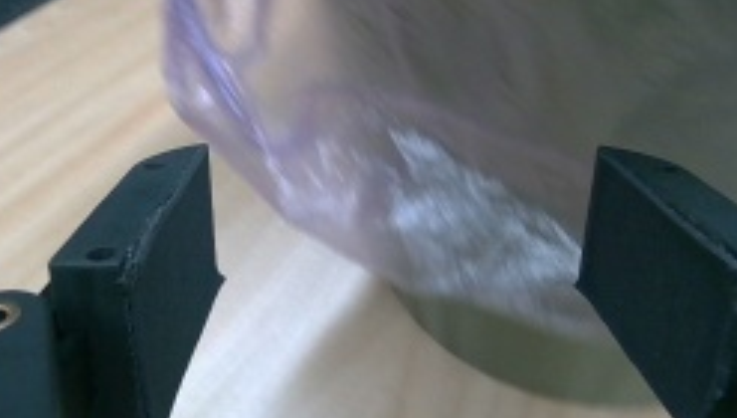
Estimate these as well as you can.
Pixel (76, 91) lies at roughly 13.9 inches from the camera.
From the viewpoint of this photo, pixel (70, 55) is 14.9 inches away.
Looking through the camera, pixel (28, 126) is about 13.2 inches away.
Seen from the camera, of pixel (377, 371) and pixel (687, 368) the further one is pixel (377, 371).
Pixel (153, 273) lies at roughly 3.1 inches from the camera.
In this image, the depth of pixel (85, 306) is roughly 2.9 inches.
